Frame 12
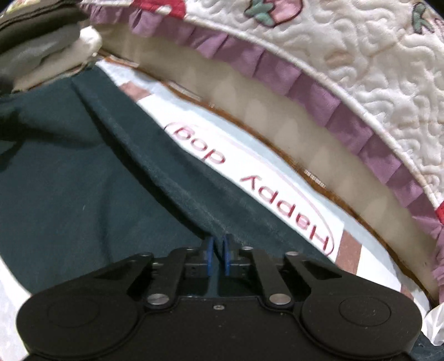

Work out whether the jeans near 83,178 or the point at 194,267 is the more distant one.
jeans near 83,178
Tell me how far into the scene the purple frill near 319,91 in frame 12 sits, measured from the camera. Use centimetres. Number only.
21.4
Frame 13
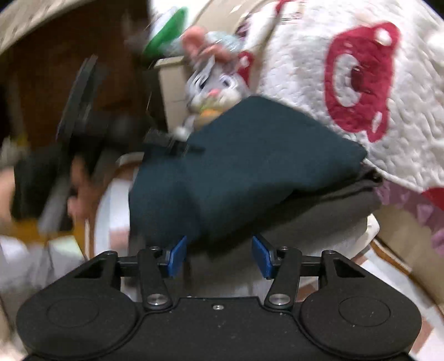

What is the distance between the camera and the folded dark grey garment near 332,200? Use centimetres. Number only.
19.5
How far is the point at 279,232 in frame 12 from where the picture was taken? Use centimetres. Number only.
20.4
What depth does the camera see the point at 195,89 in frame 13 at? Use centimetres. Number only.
58.0
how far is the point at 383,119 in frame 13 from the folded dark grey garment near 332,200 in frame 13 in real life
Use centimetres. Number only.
21.7
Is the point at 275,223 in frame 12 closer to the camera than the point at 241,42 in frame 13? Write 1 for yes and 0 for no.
1
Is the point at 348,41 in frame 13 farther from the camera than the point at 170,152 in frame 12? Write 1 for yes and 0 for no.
1
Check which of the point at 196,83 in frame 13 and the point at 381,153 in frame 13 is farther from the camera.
point at 196,83 in frame 13
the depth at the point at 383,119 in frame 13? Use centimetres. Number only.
25.6
